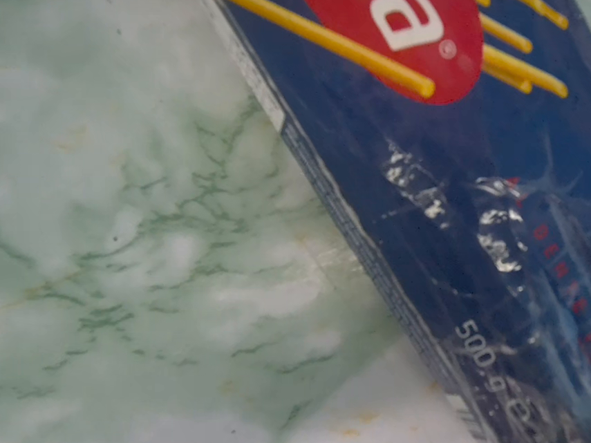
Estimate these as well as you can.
(1) When you look at this photo, can you tell me which of the two, the surface at <415, 70> or the surface at <77, 310>, is positioned farther away from the camera that took it?
Solution: the surface at <77, 310>
(2) I need to know which is nearer the camera, the surface at <502, 4> or the surface at <128, 242>.
Solution: the surface at <502, 4>
(3) From where this photo was taken, how far away is the surface at <66, 52>?
Solution: 15.1 centimeters
(4) Tell me the distance from the viewpoint to the dark blue Barilla box at <398, 110>.
Solution: 8.8 centimeters
